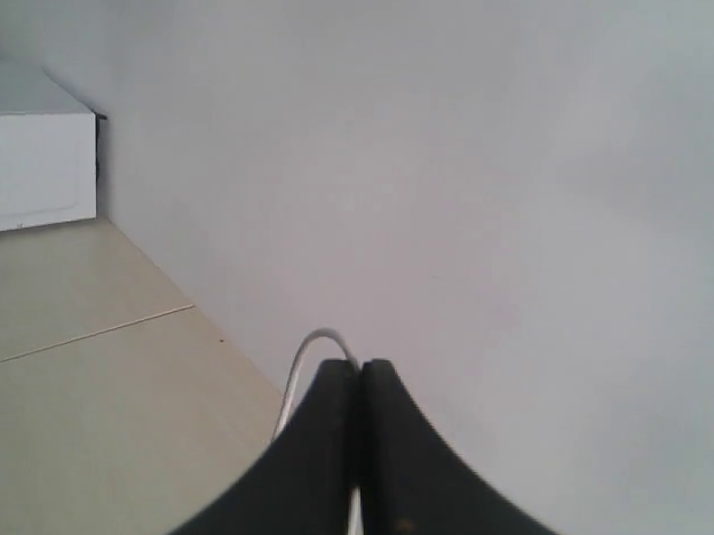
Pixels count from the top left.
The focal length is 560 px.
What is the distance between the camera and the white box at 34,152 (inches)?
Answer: 45.7 in.
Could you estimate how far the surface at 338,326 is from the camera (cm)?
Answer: 79.2 cm.
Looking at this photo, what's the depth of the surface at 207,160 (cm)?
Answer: 94.8 cm.
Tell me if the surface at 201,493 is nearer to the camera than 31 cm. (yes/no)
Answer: No.
